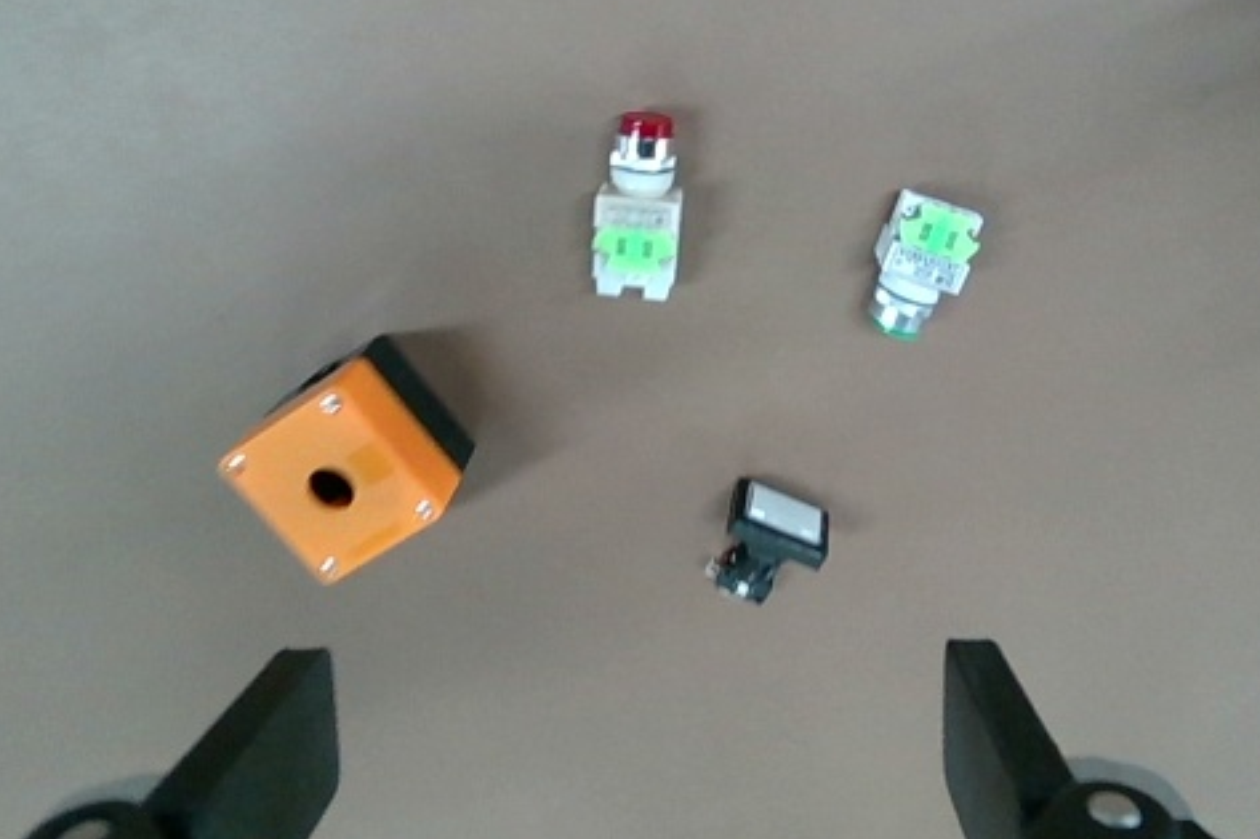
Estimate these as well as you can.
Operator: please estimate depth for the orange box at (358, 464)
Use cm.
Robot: approximately 45.8 cm
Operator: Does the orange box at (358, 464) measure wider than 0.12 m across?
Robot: no
